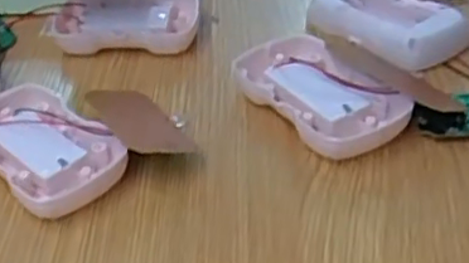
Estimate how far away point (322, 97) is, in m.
0.351
